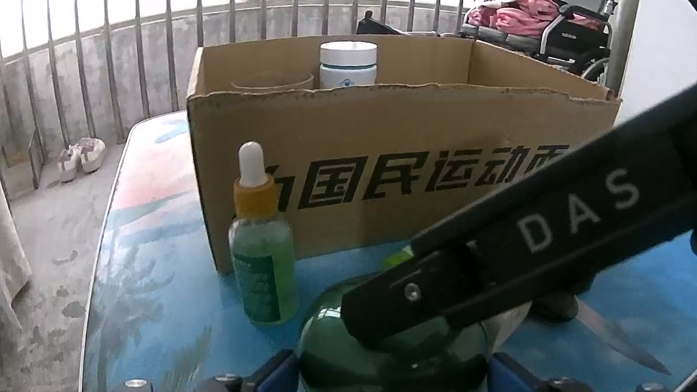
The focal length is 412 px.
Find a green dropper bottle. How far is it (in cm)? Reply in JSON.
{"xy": [260, 255], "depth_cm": 17.7}
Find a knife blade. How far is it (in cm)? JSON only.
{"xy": [623, 338], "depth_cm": 21.8}
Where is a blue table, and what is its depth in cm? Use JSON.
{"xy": [179, 327], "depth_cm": 19.6}
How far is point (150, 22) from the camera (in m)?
1.450
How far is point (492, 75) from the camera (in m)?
0.416
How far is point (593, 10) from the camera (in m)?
1.360
